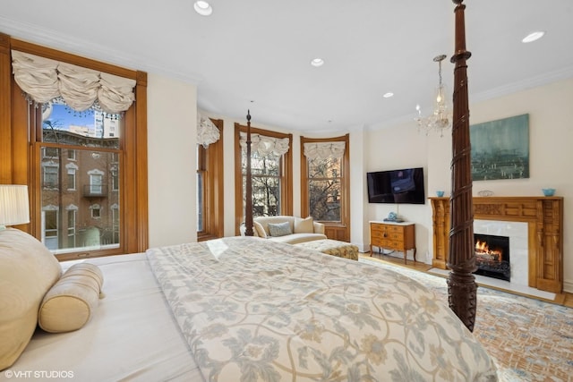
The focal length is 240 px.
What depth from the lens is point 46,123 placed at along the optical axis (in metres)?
2.47

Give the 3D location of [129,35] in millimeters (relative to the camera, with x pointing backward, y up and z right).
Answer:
(-2307, 1499, -1512)

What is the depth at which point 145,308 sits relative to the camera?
3.32 ft

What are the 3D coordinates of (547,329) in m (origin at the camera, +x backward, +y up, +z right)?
(-2.15, -1.24, 2.34)

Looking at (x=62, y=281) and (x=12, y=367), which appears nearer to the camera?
(x=12, y=367)

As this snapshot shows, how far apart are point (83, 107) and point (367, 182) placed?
15.6 feet

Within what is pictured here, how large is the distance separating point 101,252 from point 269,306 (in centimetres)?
265

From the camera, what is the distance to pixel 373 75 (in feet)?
10.00

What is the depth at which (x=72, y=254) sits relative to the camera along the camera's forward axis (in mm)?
2549

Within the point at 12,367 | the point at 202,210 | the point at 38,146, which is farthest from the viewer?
the point at 202,210

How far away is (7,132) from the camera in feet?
7.11

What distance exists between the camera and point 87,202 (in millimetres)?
2633

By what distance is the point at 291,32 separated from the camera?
88.0 inches

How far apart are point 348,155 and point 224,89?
3.14 meters

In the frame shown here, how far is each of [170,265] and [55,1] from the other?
2.30m

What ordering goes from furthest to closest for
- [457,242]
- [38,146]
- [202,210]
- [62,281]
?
1. [202,210]
2. [38,146]
3. [457,242]
4. [62,281]

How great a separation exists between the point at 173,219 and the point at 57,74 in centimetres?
183

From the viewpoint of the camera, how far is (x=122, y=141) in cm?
279

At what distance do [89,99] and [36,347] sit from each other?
2605 millimetres

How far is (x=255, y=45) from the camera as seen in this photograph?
243 cm

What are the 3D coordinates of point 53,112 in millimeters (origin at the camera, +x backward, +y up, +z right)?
(-2502, 822, -2434)
